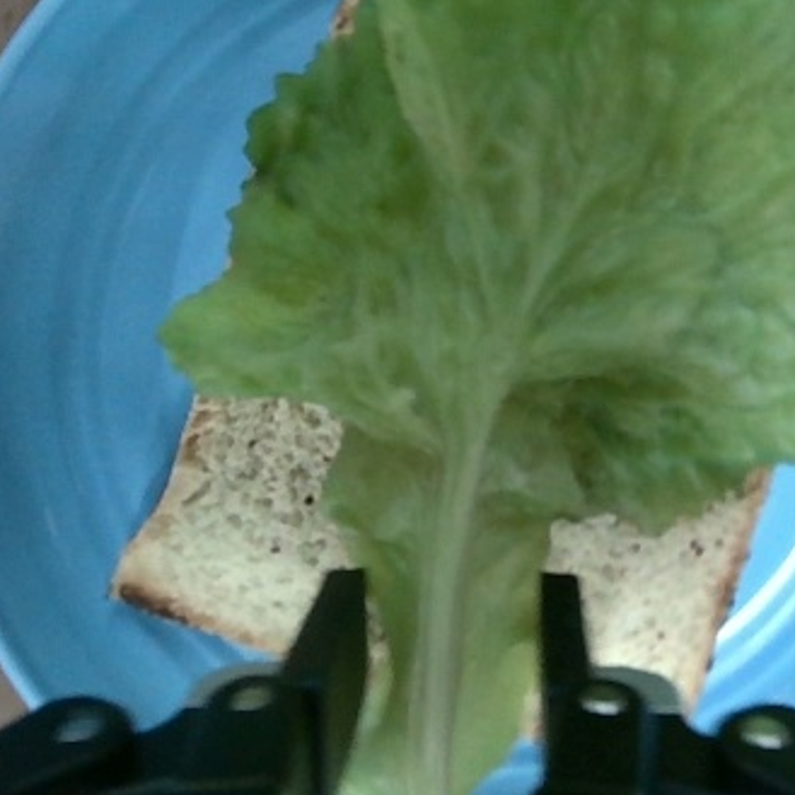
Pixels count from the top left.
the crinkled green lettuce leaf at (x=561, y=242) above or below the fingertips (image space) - above
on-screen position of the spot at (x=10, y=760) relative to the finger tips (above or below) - below
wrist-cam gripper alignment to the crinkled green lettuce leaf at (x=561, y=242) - 0.7 in to the right / 2.7 in up
